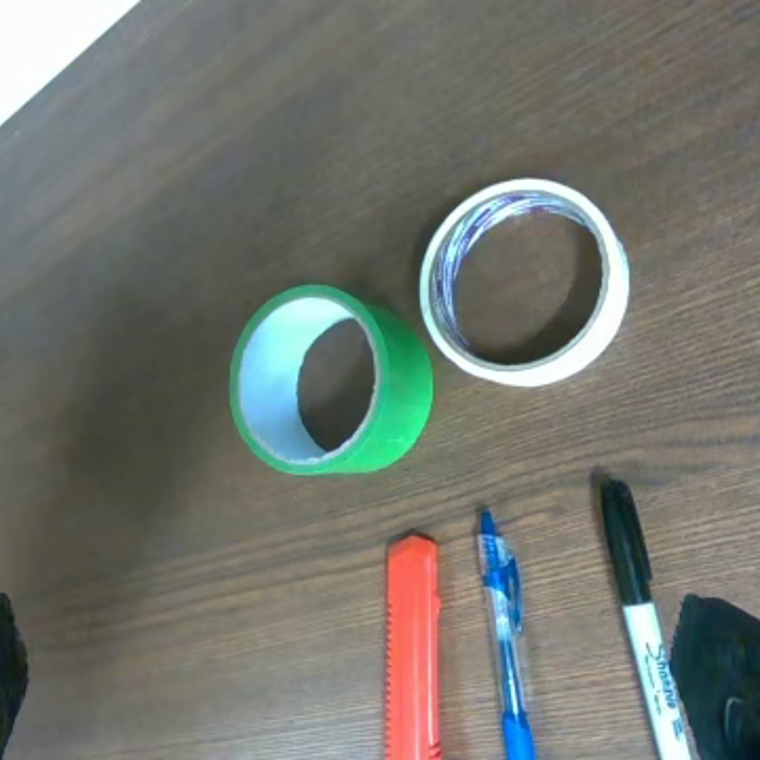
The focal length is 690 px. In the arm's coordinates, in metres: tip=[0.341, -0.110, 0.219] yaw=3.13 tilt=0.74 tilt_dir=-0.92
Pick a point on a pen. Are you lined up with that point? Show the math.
Pen: pixel (625, 545)
Spot straight below the gripper: (614, 521)
Gap right in the picture ≈ 0.004 m
Gap up in the picture ≈ -0.010 m
Picture right, in the arm's axes = (cos(yaw), sin(yaw)) = (cos(3.13), sin(3.13)) = (-1.000, 0.012)
Picture up, in the arm's axes = (-sin(yaw), cos(yaw)) = (-0.012, -1.000)
Move = gap right × picture right + gap up × picture up = 0.004 × (-1.000, 0.012) + (-0.010) × (-0.012, -1.000) = (-0.004, 0.010) m
Target = tip + move = (0.341, -0.110) + (-0.004, 0.010) = (0.337, -0.100) m
Distance to move = √((-0.004)² + 0.010²) = 0.011 m
Lined up (within 0.02 m)? 0.011 < 0.02, so yes
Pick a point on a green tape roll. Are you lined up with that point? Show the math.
Green tape roll: pixel (311, 307)
Spot straight below the gripper: (614, 521)
Gap right in the picture ≈ -0.134 m
Gap up in the picture ≈ 0.099 m
Picture right, in the arm's axes = (cos(yaw), sin(yaw)) = (cos(3.13), sin(3.13)) = (-1.000, 0.012)
Picture up, in the arm's axes = (-sin(yaw), cos(yaw)) = (-0.012, -1.000)
Move = gap right × picture right + gap up × picture up = -0.134 × (-1.000, 0.012) + 0.099 × (-0.012, -1.000) = (0.133, -0.101) m
Target = tip + move = (0.341, -0.110) + (0.133, -0.101) = (0.474, -0.211) m
Distance to move = √(0.133² + (-0.101)²) = 0.167 m
Lined up (within 0.02 m)? 0.167 ≥ 0.02, so no
